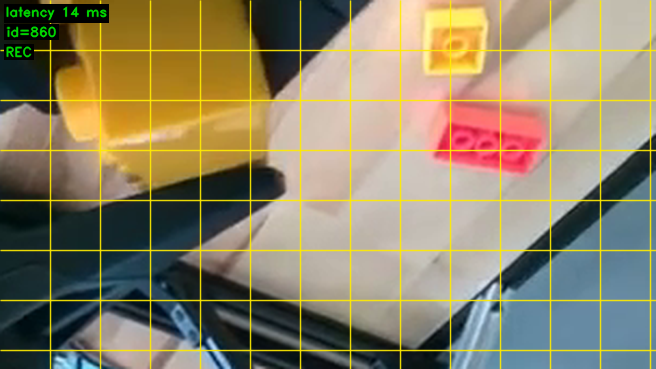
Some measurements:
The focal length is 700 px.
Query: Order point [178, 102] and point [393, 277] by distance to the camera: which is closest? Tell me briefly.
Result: Point [178, 102], I think.
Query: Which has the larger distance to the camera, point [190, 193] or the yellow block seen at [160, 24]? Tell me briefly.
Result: Probably point [190, 193].
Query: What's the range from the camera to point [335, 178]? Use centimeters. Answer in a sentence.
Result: I'd estimate 51.3 centimetres.
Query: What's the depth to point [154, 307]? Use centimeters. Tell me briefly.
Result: Depth: 58.3 centimetres.
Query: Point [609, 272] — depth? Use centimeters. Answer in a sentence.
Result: The depth is 175.3 centimetres.
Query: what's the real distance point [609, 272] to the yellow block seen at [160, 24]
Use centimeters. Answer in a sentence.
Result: I'd say 181.5 centimetres.
